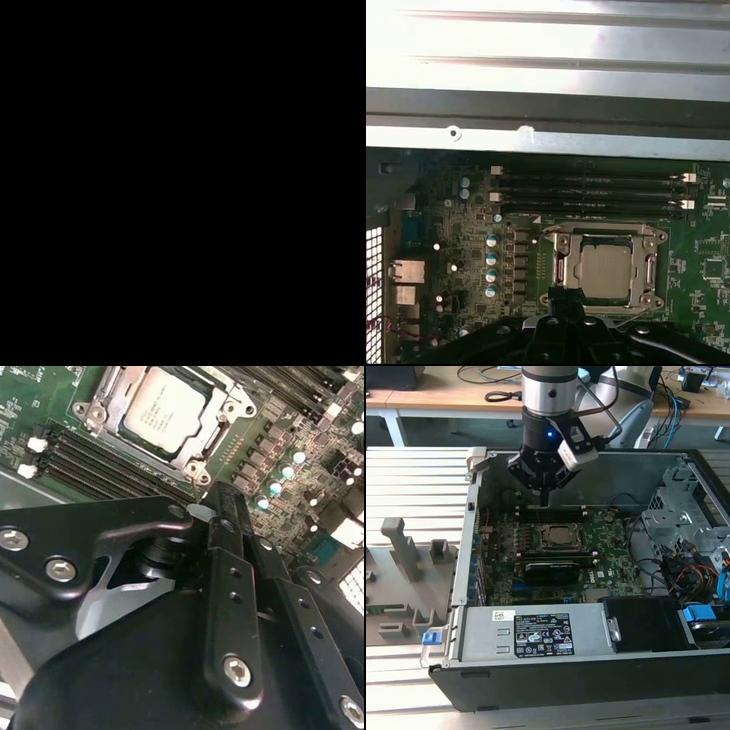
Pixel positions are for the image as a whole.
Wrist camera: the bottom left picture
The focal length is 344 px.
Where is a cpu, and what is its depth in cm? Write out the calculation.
Pixel: (165, 412)
Endpoints: (135, 395), (198, 429)
Apparent size = sqrt((198 - 135)**2 + (429 - 395)**2) = 72 px
Real size ~ 4.5 cm
Depth = focal length * real size / apparent size = 344 * 4.5 / 72 = 21.5 cm
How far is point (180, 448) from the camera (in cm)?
23.3
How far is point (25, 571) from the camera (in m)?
0.066
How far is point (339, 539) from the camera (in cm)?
24.2
